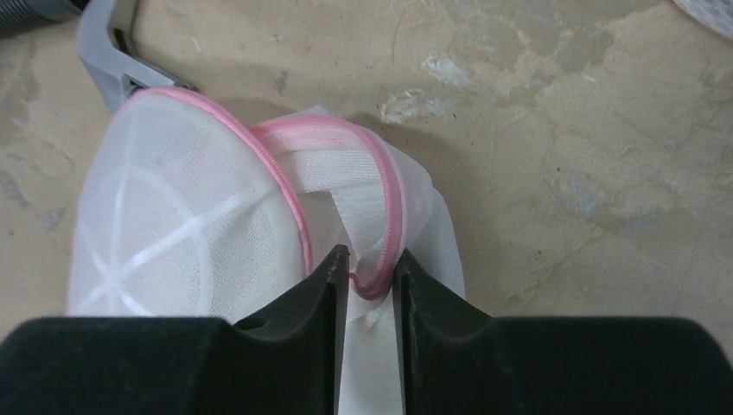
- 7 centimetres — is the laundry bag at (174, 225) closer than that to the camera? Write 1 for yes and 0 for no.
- 0
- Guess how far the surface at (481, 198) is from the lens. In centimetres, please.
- 16 centimetres
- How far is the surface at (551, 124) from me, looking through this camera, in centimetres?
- 15 centimetres
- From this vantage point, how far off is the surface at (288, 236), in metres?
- 0.14 metres
